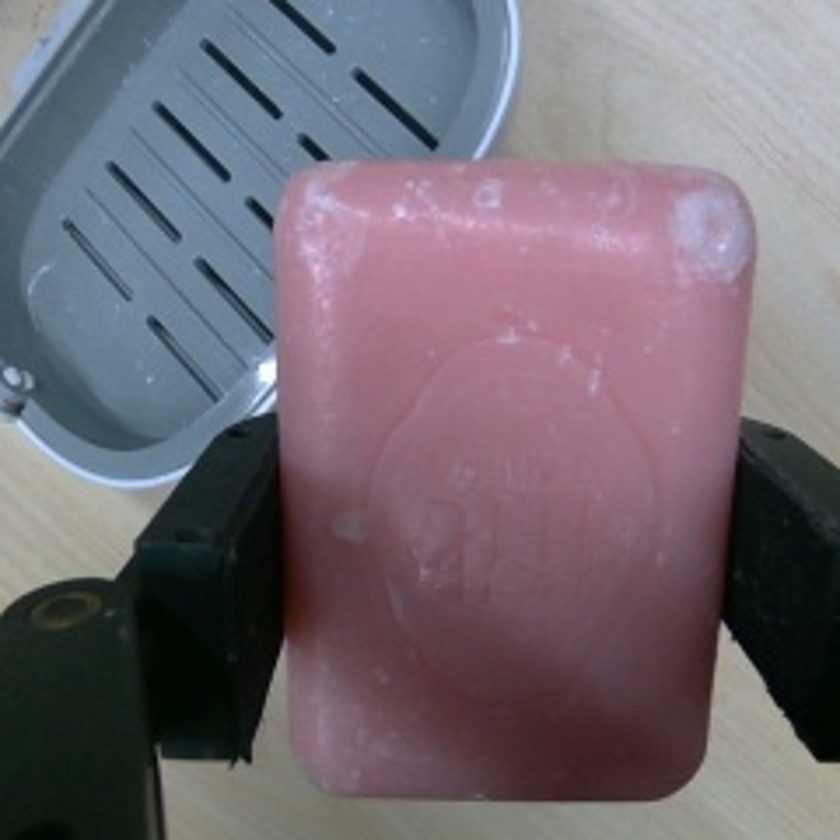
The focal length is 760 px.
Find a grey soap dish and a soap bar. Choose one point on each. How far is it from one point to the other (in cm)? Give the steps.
Grey soap dish: pixel (106, 127), depth ≈ 16.1 cm
Soap bar: pixel (512, 295), depth ≈ 7.8 cm
Difference across the image ≈ 9.2 cm
Depth difference = 16.1 - 7.8 = 8.3 cm
Straight-line distance = sqrt(difference across the image^2 + depth difference^2) = sqrt(9.2^2 + 8.3^2) = 12.4 cm
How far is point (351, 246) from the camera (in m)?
0.078
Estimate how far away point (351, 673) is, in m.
0.087
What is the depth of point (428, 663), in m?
0.086
